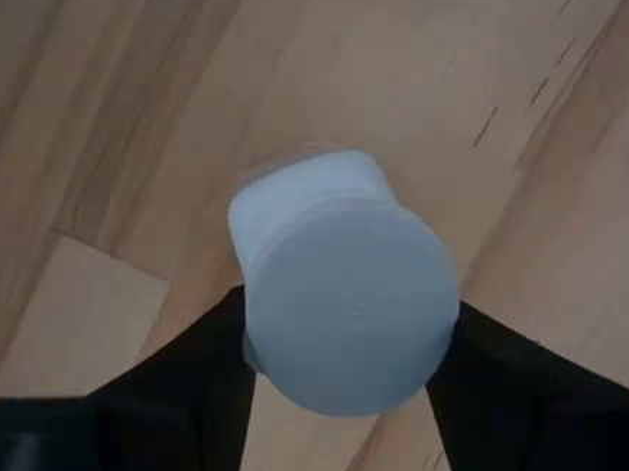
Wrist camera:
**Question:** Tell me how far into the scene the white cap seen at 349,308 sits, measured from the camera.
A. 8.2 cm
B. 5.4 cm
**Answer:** A

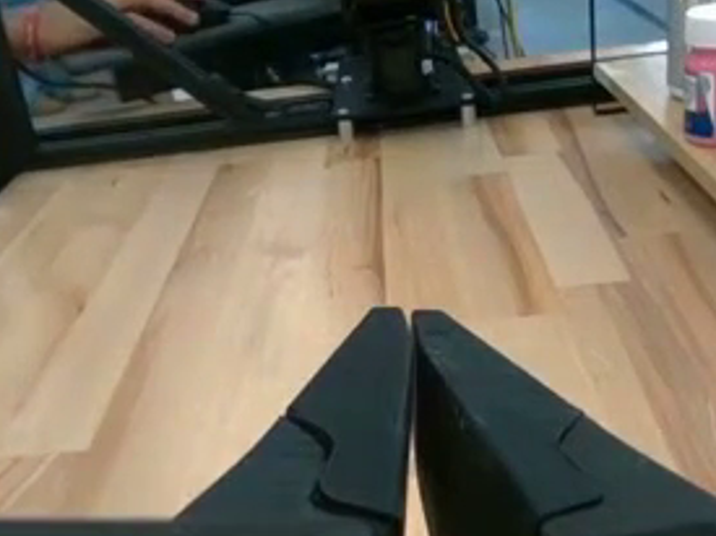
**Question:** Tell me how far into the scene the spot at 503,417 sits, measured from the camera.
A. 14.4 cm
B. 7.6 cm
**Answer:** B

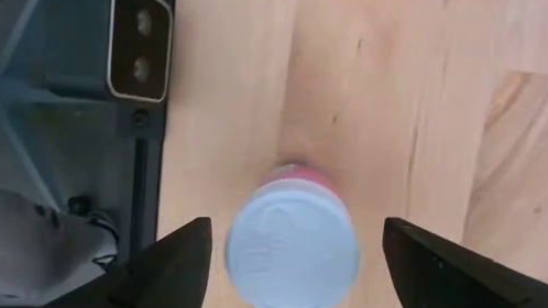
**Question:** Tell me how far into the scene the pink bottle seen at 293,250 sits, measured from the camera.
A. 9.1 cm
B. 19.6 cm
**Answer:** A

